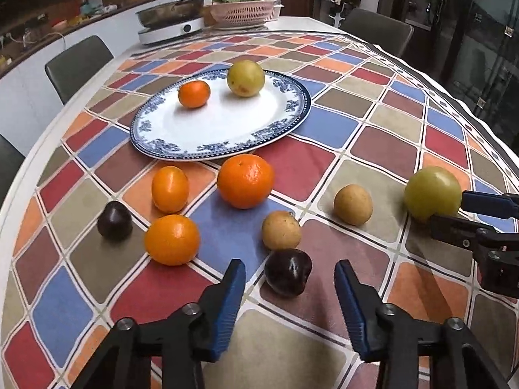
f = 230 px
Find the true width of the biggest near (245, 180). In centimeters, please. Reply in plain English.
Width-wise, the biggest near (245, 180) comes in at 4 cm.

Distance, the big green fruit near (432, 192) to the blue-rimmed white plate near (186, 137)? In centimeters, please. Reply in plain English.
Measured in 3D, the distance from the big green fruit near (432, 192) to the blue-rimmed white plate near (186, 137) is 23 cm.

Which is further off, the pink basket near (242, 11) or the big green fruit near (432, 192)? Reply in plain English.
Between the big green fruit near (432, 192) and the pink basket near (242, 11), the one that lies farther from the camera is the pink basket.

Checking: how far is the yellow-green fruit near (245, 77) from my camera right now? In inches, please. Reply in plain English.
The camera sees the yellow-green fruit near (245, 77) at a depth of 9 in.

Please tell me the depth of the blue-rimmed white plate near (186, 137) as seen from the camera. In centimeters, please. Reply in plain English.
In camera coordinates, the blue-rimmed white plate near (186, 137) has a depth of 21 cm.

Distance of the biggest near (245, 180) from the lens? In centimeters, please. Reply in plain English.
The biggest near (245, 180) is at a depth of 15 cm.

